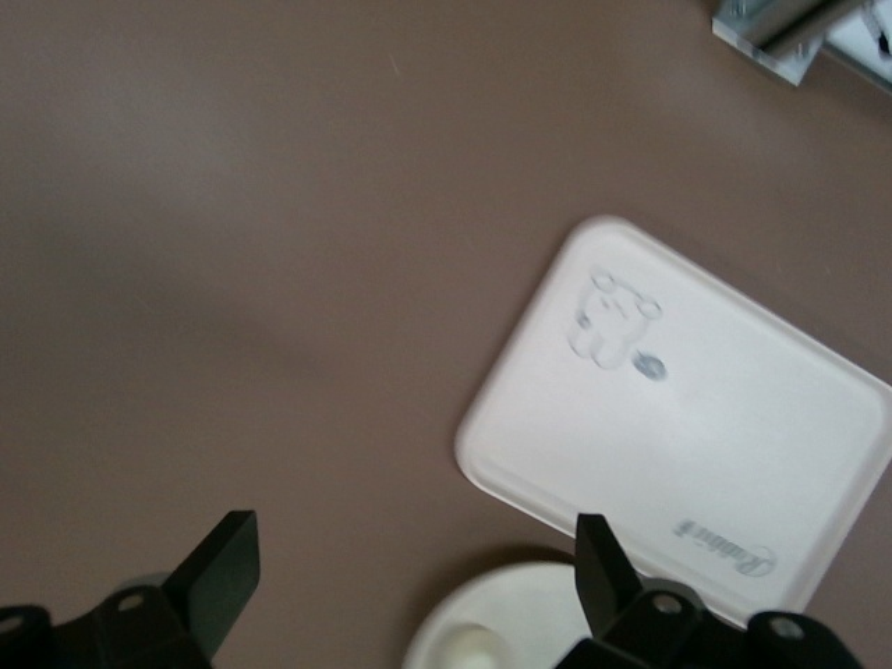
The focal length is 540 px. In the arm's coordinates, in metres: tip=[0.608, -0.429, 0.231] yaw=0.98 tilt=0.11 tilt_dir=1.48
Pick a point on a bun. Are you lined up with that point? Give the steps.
Bun: pixel (467, 648)
Where the gripper would land: (407, 414)
Offset right in the image ≈ 0.038 m
Offset up in the image ≈ -0.168 m
Image right, in the arm's axes = (cos(yaw), sin(yaw)) = (cos(0.98), sin(0.98)) = (0.557, 0.830)
Image up, in the arm's axes = (-sin(yaw), cos(yaw)) = (-0.830, 0.557)
Move = offset right · image right + offset up · image up = 0.038 · (0.557, 0.830) + (-0.168) · (-0.830, 0.557) = (0.161, -0.062) m
New position = tip + move = (0.608, -0.429) + (0.161, -0.062) = (0.769, -0.491) m
Length of the move = √(0.161² + (-0.062)²) = 0.173 m
Lined up (within 0.02 m)? 0.173 ≥ 0.02, so no
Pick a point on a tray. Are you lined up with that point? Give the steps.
Tray: pixel (697, 432)
Where the gripper would land: (407, 414)
Offset right in the image ≈ 0.221 m
Offset up in the image ≈ -0.023 m
Image right, in the arm's axes = (cos(yaw), sin(yaw)) = (cos(0.98), sin(0.98)) = (0.557, 0.830)
Image up, in the arm's axes = (-sin(yaw), cos(yaw)) = (-0.830, 0.557)
Move = offset right · image right + offset up · image up = 0.221 · (0.557, 0.830) + (-0.023) · (-0.830, 0.557) = (0.142, 0.171) m
New position = tip + move = (0.608, -0.429) + (0.142, 0.171) = (0.750, -0.258) m
Length of the move = √(0.142² + 0.171²) = 0.222 m
Lined up (within 0.02 m)? 0.222 ≥ 0.02, so no
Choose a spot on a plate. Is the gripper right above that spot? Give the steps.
Plate: pixel (523, 615)
Where the gripper would land: (407, 414)
Offset right in the image ≈ 0.083 m
Offset up in the image ≈ -0.156 m
Image right, in the arm's axes = (cos(yaw), sin(yaw)) = (cos(0.98), sin(0.98)) = (0.557, 0.830)
Image up, in the arm's axes = (-sin(yaw), cos(yaw)) = (-0.830, 0.557)
Move = offset right · image right + offset up · image up = 0.083 · (0.557, 0.830) + (-0.156) · (-0.830, 0.557) = (0.176, -0.018) m
New position = tip + move = (0.608, -0.429) + (0.176, -0.018) = (0.784, -0.447) m
Length of the move = √(0.176² + (-0.018)²) = 0.177 m
Lined up (within 0.02 m)? 0.177 ≥ 0.02, so no
